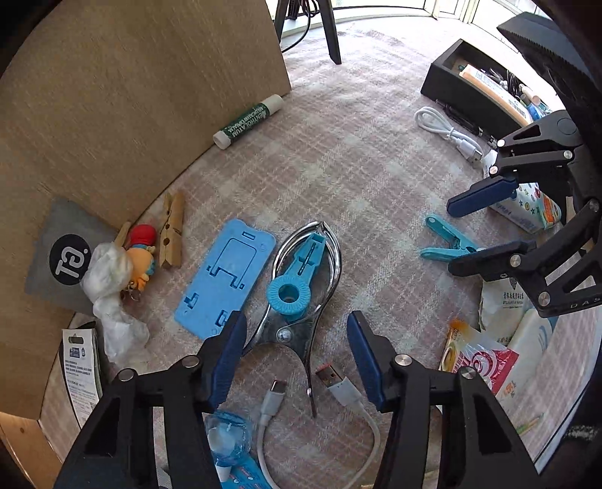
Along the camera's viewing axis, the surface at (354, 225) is 5.7in out.
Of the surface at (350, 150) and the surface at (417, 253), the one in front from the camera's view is the surface at (417, 253).
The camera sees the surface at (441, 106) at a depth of 7.2in.
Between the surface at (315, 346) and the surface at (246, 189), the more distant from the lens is the surface at (246, 189).
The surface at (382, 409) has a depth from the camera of 2.4in.
